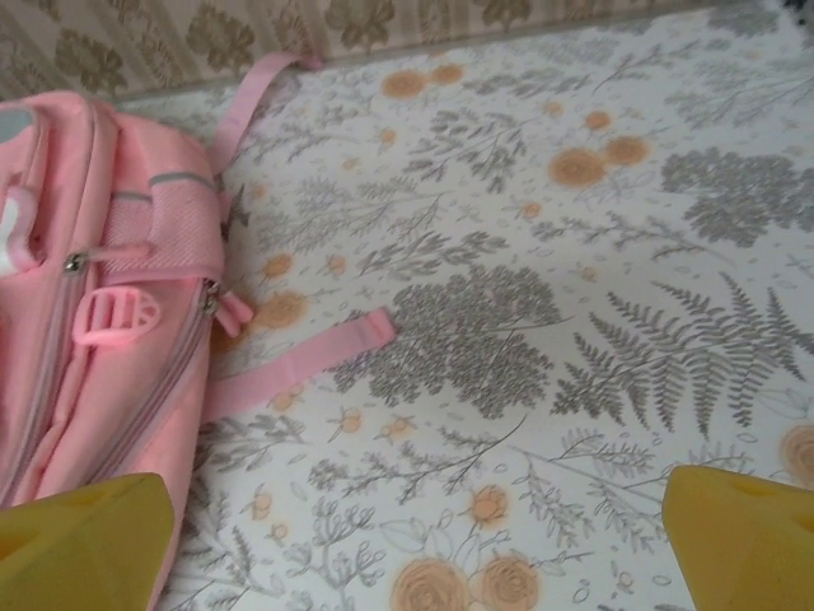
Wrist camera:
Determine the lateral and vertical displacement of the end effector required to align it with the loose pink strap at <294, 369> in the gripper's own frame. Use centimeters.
left: 7.5, down: 10.3
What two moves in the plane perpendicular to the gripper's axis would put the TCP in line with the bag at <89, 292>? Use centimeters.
left: 17.3, down: 3.4
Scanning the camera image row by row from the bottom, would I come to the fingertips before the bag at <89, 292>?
yes
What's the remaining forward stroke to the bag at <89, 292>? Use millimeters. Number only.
175
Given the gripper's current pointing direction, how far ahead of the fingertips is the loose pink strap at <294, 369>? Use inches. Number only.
8.1
